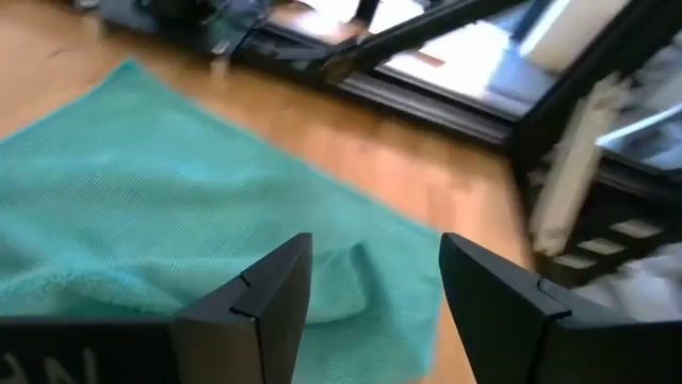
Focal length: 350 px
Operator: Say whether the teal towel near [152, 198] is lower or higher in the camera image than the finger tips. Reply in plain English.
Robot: In the camera image, the teal towel near [152, 198] appears higher than the finger tips.
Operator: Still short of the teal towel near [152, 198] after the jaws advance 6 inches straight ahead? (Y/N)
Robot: N
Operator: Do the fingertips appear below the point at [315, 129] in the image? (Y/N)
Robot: Y.
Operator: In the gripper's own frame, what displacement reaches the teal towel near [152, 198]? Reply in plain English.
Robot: Move the gripper 5.2 inches left, 0.8 inches down and 4.2 inches forward.
